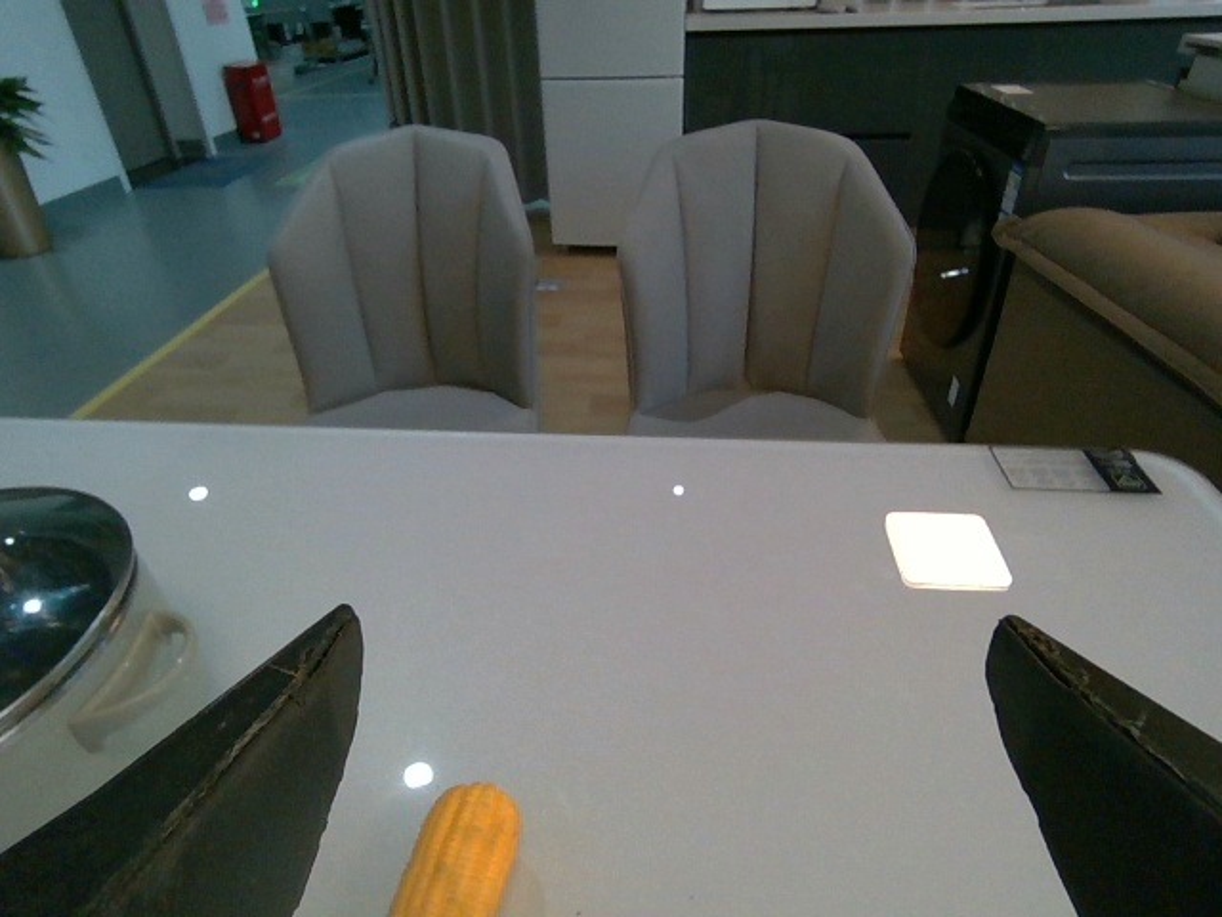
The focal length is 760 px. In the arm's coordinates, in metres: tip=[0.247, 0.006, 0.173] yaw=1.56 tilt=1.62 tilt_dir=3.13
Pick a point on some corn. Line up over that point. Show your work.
Corn: at (461, 864)
Going straight down, the gripper lands: below the image
Offset right in the image ≈ -0.090 m
Offset up in the image ≈ 0.160 m
Image right, in the arm's axes = (cos(yaw), sin(yaw)) = (cos(1.56), sin(1.56)) = (0.011, 1.000)
Image up, in the arm's axes = (-sin(yaw), cos(yaw)) = (-1.000, 0.011)
Move = offset right · image right + offset up · image up = -0.090 · (0.011, 1.000) + 0.160 · (-1.000, 0.011) = (-0.161, -0.088) m
Target = tip + move = (0.247, 0.006) + (-0.161, -0.088) = (0.086, -0.082) m
Distance to move = √((-0.161)² + (-0.088)²) = 0.183 m
Lined up before moving (within 0.02 m)? 0.183 ≥ 0.02, so no
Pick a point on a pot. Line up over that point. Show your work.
Pot: at (96, 660)
Going straight down, the gripper lands: below the image
Offset right in the image ≈ -0.267 m
Offset up in the image ≈ 0.206 m
Image right, in the arm's axes = (cos(yaw), sin(yaw)) = (cos(1.56), sin(1.56)) = (0.011, 1.000)
Image up, in the arm's axes = (-sin(yaw), cos(yaw)) = (-1.000, 0.011)
Move = offset right · image right + offset up · image up = -0.267 · (0.011, 1.000) + 0.206 · (-1.000, 0.011) = (-0.209, -0.265) m
Target = tip + move = (0.247, 0.006) + (-0.209, -0.265) = (0.038, -0.259) m
Distance to move = √((-0.209)² + (-0.265)²) = 0.337 m
Lined up before moving (within 0.02 m)? 0.337 ≥ 0.02, so no
